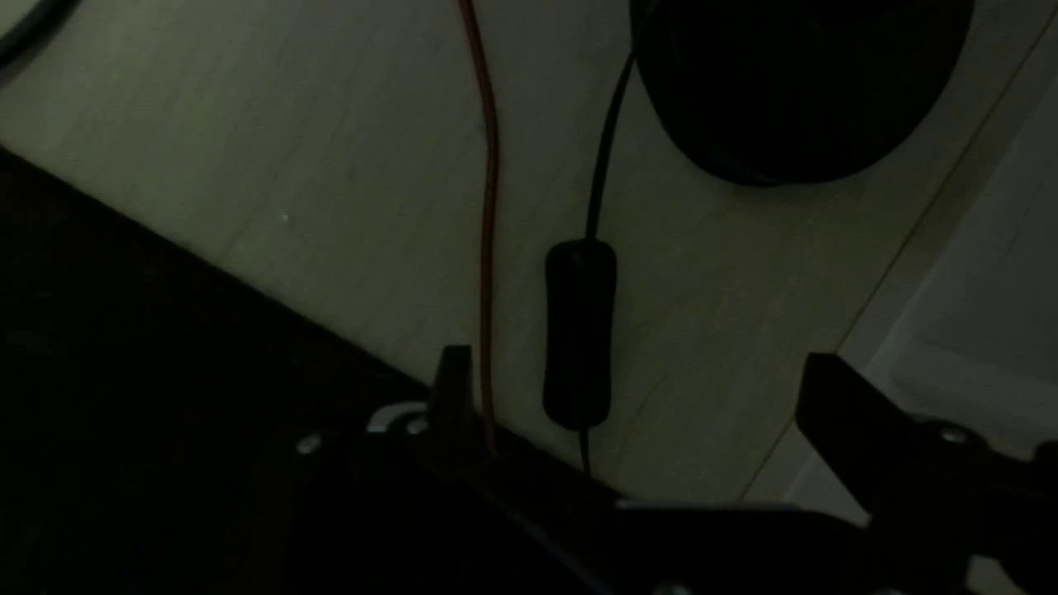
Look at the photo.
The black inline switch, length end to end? 64 millimetres.
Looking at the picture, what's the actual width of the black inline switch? 20 millimetres.
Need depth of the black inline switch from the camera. 191 millimetres.
